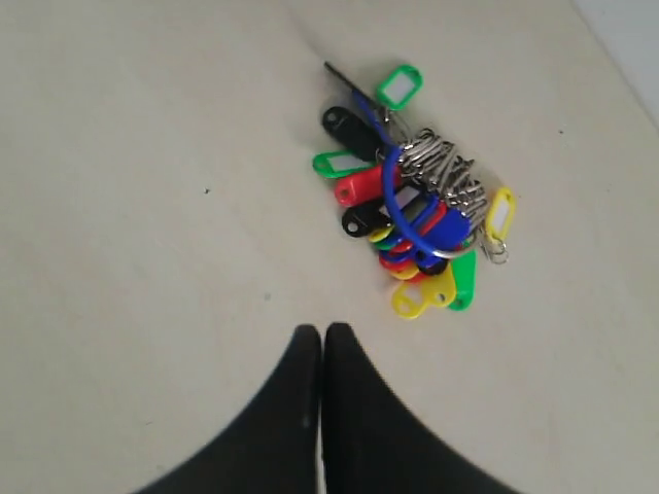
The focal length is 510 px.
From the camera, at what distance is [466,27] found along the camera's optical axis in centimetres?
40.9

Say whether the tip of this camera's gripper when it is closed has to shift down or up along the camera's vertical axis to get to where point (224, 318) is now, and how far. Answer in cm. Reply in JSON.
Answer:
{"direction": "down", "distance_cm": 2.4}

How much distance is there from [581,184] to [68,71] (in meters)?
0.374

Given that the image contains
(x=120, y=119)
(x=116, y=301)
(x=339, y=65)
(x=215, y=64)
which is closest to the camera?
(x=116, y=301)

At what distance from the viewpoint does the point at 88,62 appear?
0.319 m

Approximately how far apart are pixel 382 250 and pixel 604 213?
193mm

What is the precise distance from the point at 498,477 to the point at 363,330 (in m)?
0.130

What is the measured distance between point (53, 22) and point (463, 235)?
29.3 cm

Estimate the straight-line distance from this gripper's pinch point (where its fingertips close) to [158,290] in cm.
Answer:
20.7

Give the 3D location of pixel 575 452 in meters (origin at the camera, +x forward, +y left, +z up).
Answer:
(0.353, -0.170, -0.156)

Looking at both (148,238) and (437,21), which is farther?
(437,21)

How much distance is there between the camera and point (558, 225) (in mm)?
388

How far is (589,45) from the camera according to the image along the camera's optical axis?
0.438 m

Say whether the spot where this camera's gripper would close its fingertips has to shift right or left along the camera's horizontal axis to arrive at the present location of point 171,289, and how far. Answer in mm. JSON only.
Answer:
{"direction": "left", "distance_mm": 93}

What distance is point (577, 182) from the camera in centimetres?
40.2

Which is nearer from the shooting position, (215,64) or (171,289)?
(171,289)

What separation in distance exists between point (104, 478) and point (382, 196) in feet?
0.757

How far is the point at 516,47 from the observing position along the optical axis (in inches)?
16.40

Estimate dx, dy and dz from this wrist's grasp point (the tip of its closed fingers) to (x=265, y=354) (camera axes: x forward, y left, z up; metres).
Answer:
(0.190, 0.038, -0.046)

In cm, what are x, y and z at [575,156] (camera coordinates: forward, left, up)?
(40.7, -19.6, 5.5)

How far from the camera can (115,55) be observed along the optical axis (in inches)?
12.76

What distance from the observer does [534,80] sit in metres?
0.414

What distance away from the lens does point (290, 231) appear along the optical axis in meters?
0.332

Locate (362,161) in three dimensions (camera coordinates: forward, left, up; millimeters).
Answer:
(349, -24, 45)

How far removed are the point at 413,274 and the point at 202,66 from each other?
0.646 ft

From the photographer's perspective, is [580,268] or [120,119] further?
[580,268]

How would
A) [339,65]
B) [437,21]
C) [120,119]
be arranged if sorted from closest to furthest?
[120,119]
[339,65]
[437,21]
